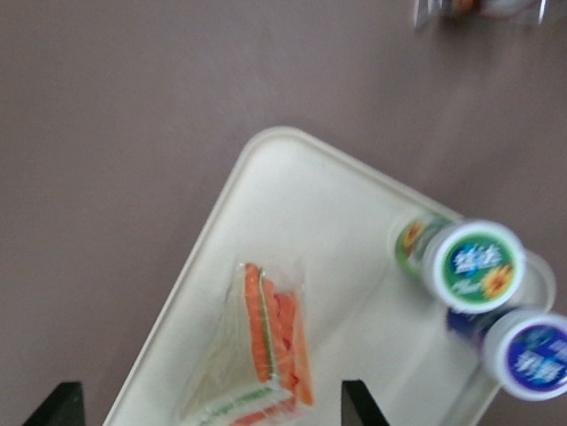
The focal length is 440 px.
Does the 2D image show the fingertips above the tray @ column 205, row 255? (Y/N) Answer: N.
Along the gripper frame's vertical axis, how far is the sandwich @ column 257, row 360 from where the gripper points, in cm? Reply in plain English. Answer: The TCP, moving up or down in the gripper frame to center on the sandwich @ column 257, row 360, needs to go 3.4 centimetres down.
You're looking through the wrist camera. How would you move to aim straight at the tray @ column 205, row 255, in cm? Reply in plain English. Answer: The planar move that aligns the end effector with the tray @ column 205, row 255 is 2.2 centimetres to the left and 1.1 centimetres up.
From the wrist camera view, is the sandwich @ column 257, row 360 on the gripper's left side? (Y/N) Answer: N.
